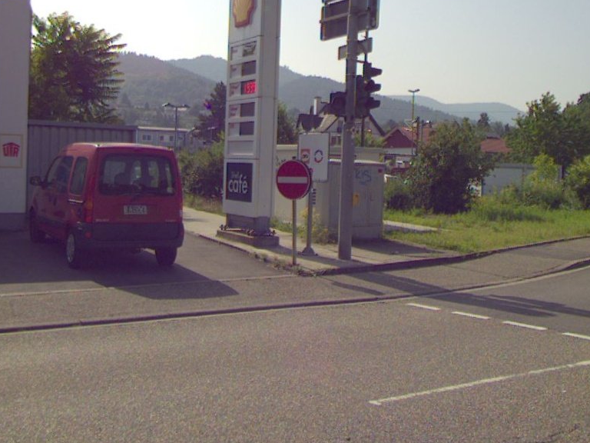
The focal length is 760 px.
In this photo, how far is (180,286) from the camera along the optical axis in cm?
972

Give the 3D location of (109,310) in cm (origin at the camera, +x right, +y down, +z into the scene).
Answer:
(-208, 96, 842)

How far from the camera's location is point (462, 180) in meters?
25.1

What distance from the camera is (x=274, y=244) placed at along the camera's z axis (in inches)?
531

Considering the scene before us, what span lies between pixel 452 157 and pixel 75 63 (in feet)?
39.4

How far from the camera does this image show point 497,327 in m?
8.04

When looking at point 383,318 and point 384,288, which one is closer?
point 383,318

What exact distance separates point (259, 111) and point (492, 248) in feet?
17.2

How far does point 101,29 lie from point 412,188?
10.9 metres

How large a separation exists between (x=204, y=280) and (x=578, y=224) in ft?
44.6

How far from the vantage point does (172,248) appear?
1150 cm

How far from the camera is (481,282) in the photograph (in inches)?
445

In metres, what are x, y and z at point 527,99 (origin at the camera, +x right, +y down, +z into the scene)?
(17.55, -8.92, 58.18)

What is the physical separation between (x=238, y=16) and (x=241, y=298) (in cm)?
655

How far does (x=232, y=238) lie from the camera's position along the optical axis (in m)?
13.9

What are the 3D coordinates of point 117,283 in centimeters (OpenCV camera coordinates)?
(-233, 78, 983)

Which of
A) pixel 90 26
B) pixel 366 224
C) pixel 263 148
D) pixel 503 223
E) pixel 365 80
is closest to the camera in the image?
pixel 365 80

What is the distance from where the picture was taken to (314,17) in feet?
43.5

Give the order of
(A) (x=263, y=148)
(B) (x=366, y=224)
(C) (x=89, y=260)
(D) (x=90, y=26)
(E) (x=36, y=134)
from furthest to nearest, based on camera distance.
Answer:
(D) (x=90, y=26), (E) (x=36, y=134), (B) (x=366, y=224), (A) (x=263, y=148), (C) (x=89, y=260)

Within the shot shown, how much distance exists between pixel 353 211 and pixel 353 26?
12.9ft

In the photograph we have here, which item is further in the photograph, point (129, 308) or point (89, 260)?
point (89, 260)

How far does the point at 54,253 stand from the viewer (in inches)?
463

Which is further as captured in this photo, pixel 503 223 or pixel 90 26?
pixel 90 26
